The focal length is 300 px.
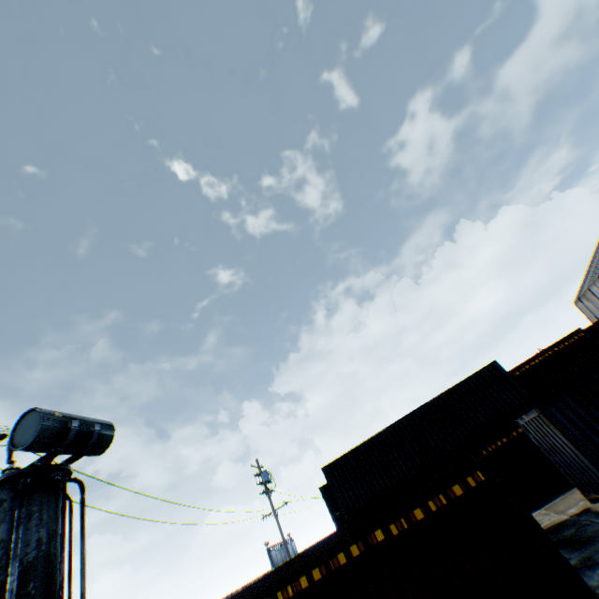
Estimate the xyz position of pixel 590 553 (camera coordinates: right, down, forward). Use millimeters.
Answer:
(7046, 6161, 7262)

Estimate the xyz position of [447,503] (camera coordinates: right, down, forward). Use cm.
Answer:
(290, 398, 586)

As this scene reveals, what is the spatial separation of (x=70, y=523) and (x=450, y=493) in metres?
8.27

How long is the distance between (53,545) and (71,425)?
209cm

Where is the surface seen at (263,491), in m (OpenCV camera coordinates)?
(-2.66, 14.20, 22.11)

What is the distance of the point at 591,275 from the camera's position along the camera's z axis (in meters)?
41.5

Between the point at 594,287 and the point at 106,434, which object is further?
the point at 594,287

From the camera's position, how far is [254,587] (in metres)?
6.18

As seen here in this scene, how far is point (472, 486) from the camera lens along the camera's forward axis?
19.2 ft

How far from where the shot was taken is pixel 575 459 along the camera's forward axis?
9.35 meters

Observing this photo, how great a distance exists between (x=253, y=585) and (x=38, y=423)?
5.47m

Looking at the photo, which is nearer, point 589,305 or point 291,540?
point 589,305

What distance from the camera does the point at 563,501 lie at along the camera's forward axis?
38.7ft

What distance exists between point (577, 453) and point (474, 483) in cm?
595

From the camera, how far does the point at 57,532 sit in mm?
5785

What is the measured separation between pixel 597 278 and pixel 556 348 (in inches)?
958

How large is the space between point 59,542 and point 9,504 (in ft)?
3.82

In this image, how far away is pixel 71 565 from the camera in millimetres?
6289

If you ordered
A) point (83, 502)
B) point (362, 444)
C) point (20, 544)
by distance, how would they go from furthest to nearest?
point (362, 444)
point (83, 502)
point (20, 544)

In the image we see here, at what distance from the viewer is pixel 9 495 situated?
18.8 feet

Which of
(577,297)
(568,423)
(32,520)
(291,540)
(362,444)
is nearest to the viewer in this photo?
(32,520)

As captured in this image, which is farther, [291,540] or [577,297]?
[291,540]

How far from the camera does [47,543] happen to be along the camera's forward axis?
5539mm
